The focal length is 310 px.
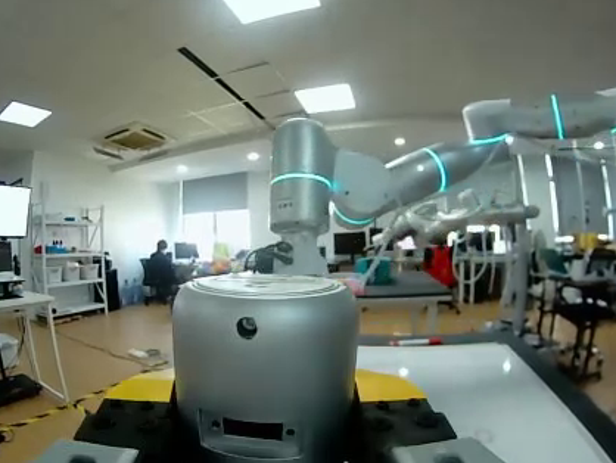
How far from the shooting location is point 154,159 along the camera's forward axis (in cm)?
449.0

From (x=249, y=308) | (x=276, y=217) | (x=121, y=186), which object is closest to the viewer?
(x=249, y=308)

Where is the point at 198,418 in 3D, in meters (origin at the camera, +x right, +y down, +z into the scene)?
(-0.029, 0.052, 0.072)

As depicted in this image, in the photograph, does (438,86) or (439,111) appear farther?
(439,111)

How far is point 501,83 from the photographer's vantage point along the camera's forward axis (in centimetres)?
267.3

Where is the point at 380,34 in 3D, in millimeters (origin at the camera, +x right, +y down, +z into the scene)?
(640, -1596, 2137)

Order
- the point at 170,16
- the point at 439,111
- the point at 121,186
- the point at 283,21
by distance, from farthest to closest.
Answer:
the point at 121,186, the point at 439,111, the point at 283,21, the point at 170,16

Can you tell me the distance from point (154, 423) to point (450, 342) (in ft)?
2.57

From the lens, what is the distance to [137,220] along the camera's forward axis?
199.24 inches

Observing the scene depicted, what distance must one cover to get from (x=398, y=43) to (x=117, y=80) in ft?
8.46

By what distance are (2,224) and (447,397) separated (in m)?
2.39

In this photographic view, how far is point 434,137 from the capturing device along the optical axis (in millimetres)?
4287

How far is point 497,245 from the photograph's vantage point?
4.09m

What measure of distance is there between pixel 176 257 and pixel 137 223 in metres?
0.96

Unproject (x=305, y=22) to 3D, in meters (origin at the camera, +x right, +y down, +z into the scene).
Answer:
(0.030, -1.577, 1.984)

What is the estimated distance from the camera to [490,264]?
4.21m

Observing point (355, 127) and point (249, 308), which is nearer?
point (249, 308)

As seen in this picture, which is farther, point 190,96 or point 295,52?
point 190,96

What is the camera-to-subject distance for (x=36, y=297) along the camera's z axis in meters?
1.33

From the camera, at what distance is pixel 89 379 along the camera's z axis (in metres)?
1.78

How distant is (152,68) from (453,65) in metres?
2.82

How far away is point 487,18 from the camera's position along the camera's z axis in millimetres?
1717

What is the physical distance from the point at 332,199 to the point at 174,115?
137.89 inches
